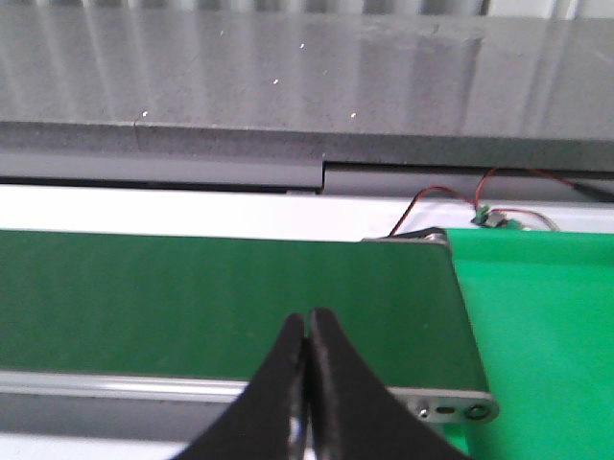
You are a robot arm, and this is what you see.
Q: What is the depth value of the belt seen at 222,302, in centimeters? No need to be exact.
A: about 36 cm
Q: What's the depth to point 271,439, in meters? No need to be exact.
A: about 0.06 m
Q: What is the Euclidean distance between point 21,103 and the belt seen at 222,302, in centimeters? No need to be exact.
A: about 45 cm
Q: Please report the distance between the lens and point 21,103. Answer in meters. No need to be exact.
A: about 0.61 m
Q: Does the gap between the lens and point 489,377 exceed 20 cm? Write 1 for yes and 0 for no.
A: 1
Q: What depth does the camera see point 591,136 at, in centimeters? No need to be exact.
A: about 55 cm
